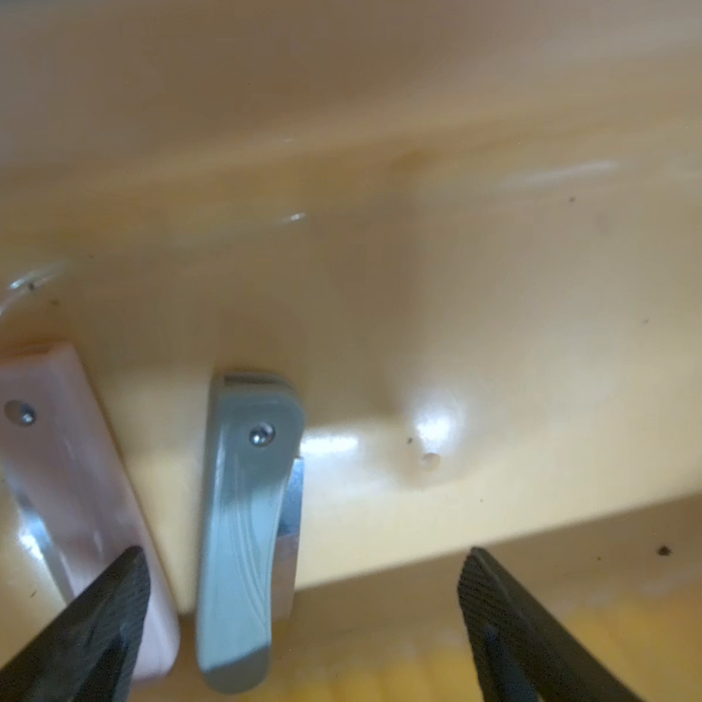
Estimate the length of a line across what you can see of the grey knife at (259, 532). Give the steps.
True size ~ 2.6 cm
Edge pixels: (198, 529), (298, 535)
Apparent size = sqrt((298 - 198)**2 + (535 - 529)**2) = 100 px
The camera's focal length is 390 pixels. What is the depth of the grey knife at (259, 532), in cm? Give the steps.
Depth = focal length * true size / apparent size = 390 * 2.6 / 100 = 10.1 cm
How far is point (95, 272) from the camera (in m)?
0.077
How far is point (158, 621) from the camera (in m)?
0.104
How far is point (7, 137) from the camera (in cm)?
6.9
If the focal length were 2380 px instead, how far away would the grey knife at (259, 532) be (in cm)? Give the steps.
Depth = focal length * true size / apparent size = 2380 * 2.6 / 100 = 61.9 cm
